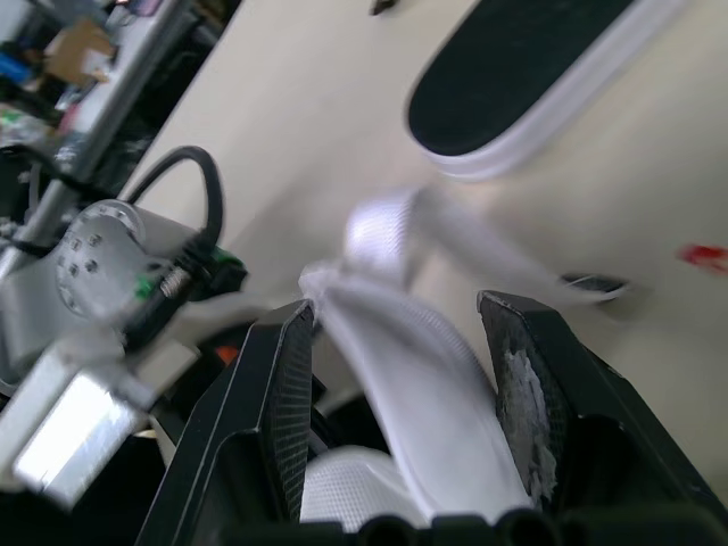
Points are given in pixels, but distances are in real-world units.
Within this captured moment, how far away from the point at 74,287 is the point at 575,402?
199 mm

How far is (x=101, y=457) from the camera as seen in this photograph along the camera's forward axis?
0.339ft

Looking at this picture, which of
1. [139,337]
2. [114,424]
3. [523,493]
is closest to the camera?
[523,493]

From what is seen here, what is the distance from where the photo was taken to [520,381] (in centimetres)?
7.8

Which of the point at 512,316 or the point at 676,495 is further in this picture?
the point at 512,316

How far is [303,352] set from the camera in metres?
0.092

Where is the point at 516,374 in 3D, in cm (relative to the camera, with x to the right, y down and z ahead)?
(2.7, 1.8, 8.0)

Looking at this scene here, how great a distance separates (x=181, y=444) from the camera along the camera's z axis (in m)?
0.062

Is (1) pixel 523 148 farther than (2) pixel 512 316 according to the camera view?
Yes

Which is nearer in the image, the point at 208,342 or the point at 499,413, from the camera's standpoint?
the point at 499,413

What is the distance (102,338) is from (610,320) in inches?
6.20

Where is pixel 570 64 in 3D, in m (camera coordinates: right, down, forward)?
(0.088, -0.092, 0.192)

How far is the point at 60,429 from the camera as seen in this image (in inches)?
4.07

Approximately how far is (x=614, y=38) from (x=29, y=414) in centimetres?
24.3

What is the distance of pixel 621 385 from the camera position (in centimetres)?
6.5

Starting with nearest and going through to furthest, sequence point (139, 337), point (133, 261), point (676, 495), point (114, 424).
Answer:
point (676, 495)
point (114, 424)
point (139, 337)
point (133, 261)

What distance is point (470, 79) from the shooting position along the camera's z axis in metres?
0.226

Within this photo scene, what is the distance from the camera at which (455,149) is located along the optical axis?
213 millimetres

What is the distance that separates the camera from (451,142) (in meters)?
0.217

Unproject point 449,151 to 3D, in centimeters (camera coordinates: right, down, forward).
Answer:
(4.0, -6.0, 21.5)

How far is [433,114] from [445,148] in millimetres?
27

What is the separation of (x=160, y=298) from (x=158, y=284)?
0.034ft

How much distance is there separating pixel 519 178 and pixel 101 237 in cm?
18.5
